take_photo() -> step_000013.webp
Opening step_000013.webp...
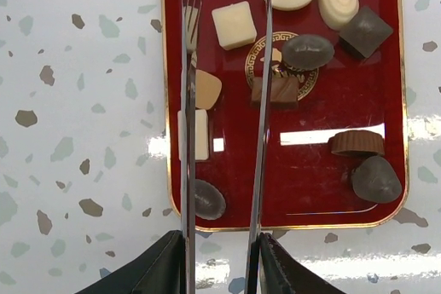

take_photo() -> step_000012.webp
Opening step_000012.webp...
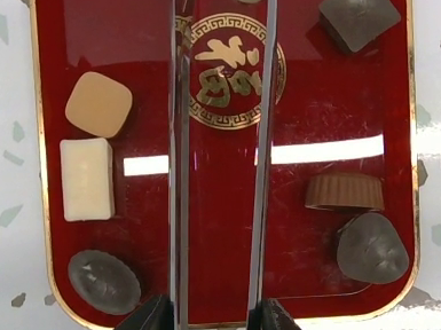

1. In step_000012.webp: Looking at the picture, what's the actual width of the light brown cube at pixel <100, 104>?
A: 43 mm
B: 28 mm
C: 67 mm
B
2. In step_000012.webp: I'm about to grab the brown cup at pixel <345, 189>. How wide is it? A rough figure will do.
16 mm.
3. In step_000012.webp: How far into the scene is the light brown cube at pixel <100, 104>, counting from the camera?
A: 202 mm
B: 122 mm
A
